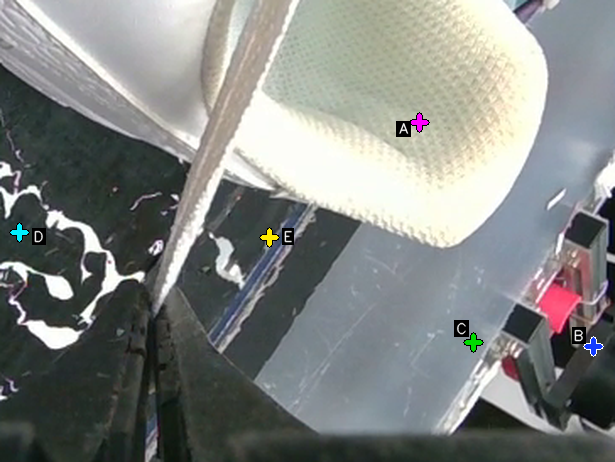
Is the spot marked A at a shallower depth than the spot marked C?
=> yes
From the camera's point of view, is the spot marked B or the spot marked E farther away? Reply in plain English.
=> The spot marked B is further.
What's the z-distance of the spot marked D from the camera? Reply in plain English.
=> 0.205 m.
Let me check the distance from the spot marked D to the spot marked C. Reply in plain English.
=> 0.535 m or so.
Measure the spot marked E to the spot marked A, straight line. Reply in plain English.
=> Roughly 0.183 m in a straight line.
